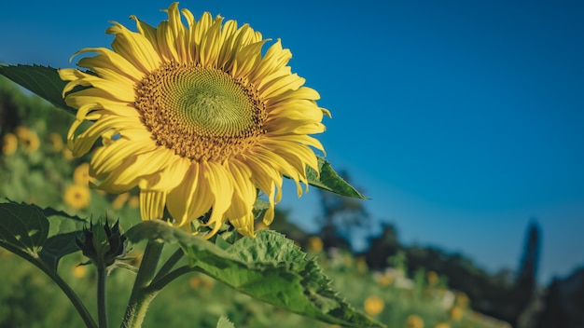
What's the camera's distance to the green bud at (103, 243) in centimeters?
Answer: Around 60.5 centimetres
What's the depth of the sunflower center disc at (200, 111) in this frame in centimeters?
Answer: Around 64.0 centimetres
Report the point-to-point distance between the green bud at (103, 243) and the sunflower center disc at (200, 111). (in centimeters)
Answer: Around 11.3 centimetres
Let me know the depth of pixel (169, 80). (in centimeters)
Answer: Around 64.8 centimetres
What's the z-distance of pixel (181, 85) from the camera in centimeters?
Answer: Around 64.8 centimetres
